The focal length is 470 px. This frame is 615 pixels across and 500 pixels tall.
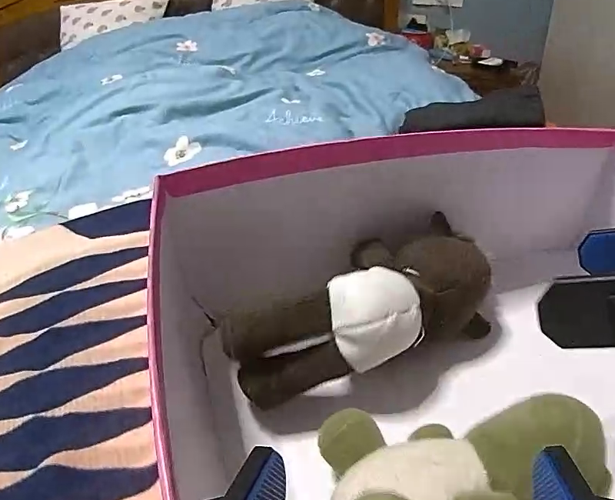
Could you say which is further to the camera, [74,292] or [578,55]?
[578,55]

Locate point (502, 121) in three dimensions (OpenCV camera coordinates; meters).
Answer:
(0.294, -0.212, 0.684)

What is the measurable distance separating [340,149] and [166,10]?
174.0 cm

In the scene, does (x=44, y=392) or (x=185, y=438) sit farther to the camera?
(x=44, y=392)

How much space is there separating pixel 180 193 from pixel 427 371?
0.161m

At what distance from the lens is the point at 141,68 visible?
119.2 cm

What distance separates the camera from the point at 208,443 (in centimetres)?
18.6

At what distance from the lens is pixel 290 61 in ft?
4.375

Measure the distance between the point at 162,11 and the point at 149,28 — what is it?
0.222 m

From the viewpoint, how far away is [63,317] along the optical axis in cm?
30.6

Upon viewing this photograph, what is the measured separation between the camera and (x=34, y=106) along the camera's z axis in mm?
1174

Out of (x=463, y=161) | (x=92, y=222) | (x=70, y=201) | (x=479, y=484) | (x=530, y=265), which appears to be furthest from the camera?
(x=70, y=201)

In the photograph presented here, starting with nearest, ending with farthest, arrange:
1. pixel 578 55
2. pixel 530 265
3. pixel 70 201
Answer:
1. pixel 530 265
2. pixel 70 201
3. pixel 578 55

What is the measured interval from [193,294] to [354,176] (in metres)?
0.109

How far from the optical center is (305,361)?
0.219 m

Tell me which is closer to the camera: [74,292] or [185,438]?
[185,438]

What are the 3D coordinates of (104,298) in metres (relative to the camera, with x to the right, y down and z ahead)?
(-0.147, 0.029, 0.317)

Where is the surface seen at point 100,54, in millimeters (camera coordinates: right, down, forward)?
(-695, -649, 1350)

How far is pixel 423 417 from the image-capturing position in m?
0.225

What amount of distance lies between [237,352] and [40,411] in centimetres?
14.2

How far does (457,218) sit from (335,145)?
0.092m

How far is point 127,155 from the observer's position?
707 millimetres

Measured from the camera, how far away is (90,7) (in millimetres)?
1515
